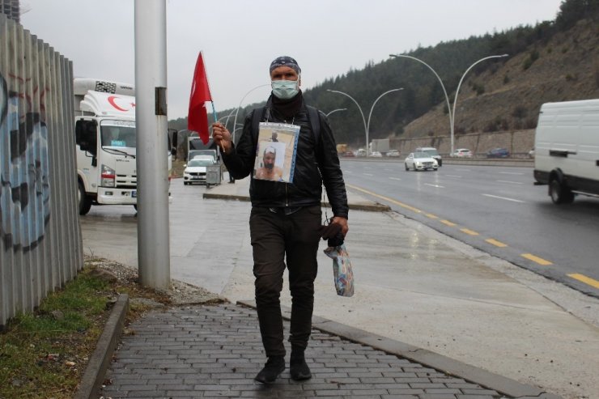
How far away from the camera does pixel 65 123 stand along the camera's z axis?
655 cm

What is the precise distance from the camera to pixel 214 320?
5.57m

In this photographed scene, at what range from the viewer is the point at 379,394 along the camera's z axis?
3.95 m

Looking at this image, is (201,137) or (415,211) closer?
(201,137)

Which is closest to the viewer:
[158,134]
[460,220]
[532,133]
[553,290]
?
[158,134]

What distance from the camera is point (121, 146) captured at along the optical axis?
15.6 meters

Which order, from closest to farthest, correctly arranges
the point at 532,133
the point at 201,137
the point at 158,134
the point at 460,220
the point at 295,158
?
the point at 295,158 < the point at 201,137 < the point at 158,134 < the point at 460,220 < the point at 532,133

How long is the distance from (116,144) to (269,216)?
39.4 ft

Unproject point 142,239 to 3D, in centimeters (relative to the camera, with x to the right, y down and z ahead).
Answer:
(-140, 35, 644)

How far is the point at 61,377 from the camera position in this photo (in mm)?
3727

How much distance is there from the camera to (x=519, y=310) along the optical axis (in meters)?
6.51

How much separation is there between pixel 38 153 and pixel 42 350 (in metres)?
1.86

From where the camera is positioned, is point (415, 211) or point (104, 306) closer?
point (104, 306)

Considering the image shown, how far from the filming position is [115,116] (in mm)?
15781

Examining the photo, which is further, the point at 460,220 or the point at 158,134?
the point at 460,220

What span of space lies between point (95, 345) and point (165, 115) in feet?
8.46

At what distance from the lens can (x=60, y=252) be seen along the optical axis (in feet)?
19.7

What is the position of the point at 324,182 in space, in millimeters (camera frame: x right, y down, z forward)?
(157, -104, 4449)

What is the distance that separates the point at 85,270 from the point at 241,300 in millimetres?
1565

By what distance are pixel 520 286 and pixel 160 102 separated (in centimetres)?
427

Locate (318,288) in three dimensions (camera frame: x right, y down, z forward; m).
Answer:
(0.19, 0.89, 7.25)

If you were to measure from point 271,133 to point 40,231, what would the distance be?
7.23 ft

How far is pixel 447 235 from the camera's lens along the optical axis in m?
12.4
